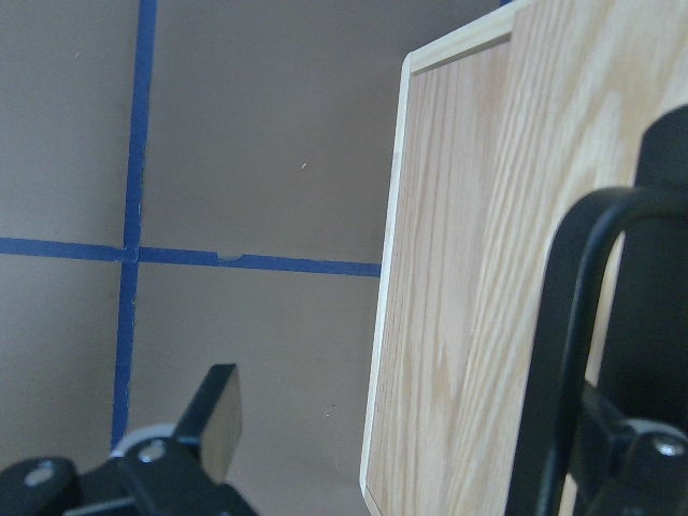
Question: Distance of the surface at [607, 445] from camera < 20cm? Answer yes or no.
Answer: yes

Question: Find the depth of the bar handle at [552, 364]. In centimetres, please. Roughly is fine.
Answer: around 13cm

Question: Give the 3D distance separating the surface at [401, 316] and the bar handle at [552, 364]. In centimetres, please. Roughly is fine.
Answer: around 21cm

